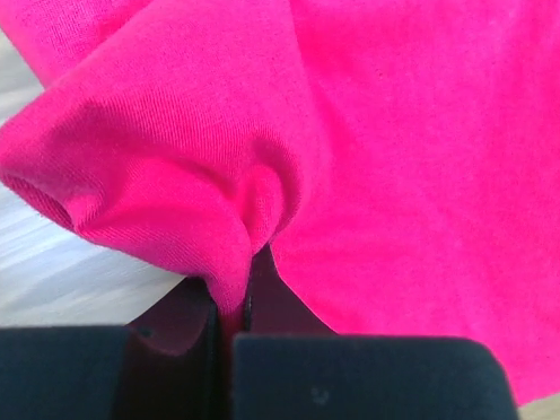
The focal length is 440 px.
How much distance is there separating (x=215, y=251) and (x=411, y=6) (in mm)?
137

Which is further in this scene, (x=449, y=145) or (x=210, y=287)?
(x=449, y=145)

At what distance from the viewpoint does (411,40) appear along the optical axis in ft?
0.59

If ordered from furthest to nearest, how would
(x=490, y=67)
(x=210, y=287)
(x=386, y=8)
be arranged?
(x=490, y=67) > (x=386, y=8) > (x=210, y=287)

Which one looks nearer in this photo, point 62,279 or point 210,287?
point 210,287

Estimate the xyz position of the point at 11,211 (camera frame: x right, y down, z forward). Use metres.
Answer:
(-0.114, 0.001, 0.182)

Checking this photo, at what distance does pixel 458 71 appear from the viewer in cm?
19.0

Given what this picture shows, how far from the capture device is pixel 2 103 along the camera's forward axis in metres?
0.17

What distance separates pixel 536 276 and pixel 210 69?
181 millimetres

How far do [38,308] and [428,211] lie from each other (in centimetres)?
17.5

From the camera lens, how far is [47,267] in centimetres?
18.8

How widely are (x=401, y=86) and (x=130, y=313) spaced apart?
15.4cm

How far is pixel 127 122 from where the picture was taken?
0.09m

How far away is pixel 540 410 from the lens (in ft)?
0.80

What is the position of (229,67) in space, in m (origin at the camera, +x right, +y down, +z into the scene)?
(-0.012, -0.034, 0.103)

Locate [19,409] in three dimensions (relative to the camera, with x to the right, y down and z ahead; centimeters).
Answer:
(-1.8, 1.3, 2.9)

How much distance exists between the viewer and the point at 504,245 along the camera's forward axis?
0.20 meters

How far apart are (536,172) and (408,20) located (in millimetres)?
92

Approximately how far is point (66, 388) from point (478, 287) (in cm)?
20.1

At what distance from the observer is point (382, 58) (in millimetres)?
179

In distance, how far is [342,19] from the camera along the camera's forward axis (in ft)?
0.55

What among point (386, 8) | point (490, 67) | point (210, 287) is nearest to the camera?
point (210, 287)

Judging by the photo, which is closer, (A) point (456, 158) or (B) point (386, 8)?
(B) point (386, 8)
